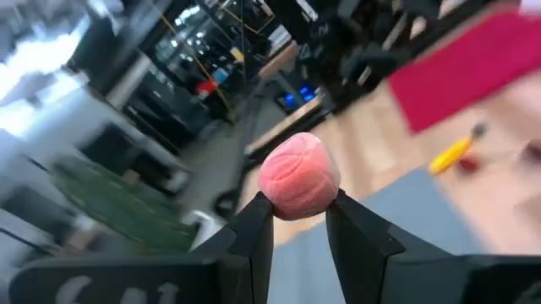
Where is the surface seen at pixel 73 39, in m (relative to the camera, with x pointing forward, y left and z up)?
(4.447, 3.273, 1.902)

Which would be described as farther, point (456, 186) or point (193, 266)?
point (456, 186)

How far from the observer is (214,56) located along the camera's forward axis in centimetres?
472.3

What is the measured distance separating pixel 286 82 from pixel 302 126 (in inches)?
57.38

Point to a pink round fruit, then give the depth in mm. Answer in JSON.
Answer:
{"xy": [300, 176], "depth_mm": 96}

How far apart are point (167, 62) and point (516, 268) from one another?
5349 mm

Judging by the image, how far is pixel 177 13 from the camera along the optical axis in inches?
176.93

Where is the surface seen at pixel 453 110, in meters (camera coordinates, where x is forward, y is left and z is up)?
(0.428, -0.284, 0.071)

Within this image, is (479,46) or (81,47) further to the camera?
(81,47)

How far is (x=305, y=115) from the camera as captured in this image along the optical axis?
824mm

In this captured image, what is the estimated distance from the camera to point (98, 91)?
15.672ft

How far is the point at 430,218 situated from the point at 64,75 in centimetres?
551.2

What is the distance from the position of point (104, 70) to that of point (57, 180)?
5.28m

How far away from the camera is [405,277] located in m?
0.05

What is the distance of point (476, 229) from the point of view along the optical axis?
293mm

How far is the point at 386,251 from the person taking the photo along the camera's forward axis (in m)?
0.06

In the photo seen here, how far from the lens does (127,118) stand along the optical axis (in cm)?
474.8

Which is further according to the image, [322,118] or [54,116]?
[54,116]
